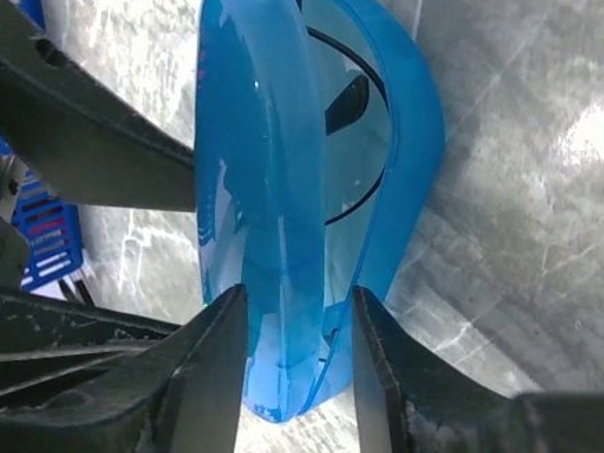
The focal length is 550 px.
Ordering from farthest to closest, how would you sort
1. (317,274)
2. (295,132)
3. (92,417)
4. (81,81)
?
(81,81), (317,274), (295,132), (92,417)

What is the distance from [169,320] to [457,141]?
0.32m

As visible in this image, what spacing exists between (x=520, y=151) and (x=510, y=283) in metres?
0.03

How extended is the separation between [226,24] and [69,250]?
21.27 inches

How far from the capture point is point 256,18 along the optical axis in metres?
0.11

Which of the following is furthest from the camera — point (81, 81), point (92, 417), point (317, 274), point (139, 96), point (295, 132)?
point (139, 96)

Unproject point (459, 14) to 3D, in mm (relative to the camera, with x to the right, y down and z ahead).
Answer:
(35, -47, 119)

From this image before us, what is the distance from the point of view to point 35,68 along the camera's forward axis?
0.14 metres

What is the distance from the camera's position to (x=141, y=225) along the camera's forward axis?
388mm

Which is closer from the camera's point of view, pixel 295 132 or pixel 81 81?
pixel 295 132

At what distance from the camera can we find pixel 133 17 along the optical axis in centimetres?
28.3

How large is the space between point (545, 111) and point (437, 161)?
3.1 cm

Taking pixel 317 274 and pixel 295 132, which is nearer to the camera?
pixel 295 132

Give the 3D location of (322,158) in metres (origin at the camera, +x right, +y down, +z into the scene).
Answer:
(0.004, -0.015, 0.118)

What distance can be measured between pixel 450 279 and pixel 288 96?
6.9 centimetres

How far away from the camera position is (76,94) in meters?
0.15

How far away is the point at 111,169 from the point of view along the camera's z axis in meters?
0.18

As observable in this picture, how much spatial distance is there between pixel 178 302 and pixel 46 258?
28.1 cm

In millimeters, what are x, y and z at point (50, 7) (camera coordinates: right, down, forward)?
(-192, -167, 420)

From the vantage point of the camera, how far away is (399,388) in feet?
0.25

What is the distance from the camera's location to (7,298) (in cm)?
12.7

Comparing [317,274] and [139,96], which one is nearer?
[317,274]

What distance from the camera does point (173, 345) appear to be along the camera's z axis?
0.10 meters
